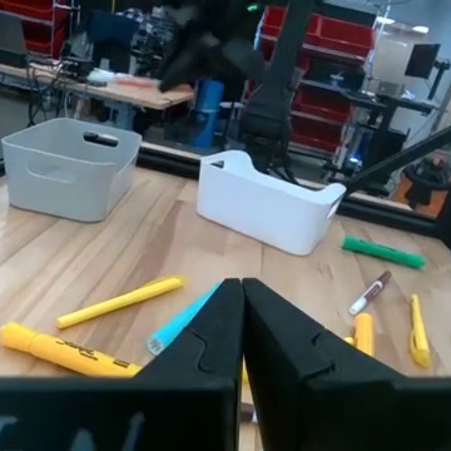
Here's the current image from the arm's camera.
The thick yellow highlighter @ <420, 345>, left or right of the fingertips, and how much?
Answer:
My estimate is 7.8 in right.
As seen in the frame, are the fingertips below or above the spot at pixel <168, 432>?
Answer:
The fingertips appear above the spot at pixel <168, 432> in the frame.
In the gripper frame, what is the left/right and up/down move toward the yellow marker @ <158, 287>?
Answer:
Shift 2.3 in left and 5.3 in down.
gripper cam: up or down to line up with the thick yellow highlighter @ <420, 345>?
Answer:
That's a move down.
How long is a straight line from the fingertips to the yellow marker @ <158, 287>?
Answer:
approx 11.7 in
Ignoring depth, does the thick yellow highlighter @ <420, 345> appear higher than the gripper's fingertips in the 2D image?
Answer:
No.
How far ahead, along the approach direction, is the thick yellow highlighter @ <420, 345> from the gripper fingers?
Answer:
9.4 in in the pointing direction.
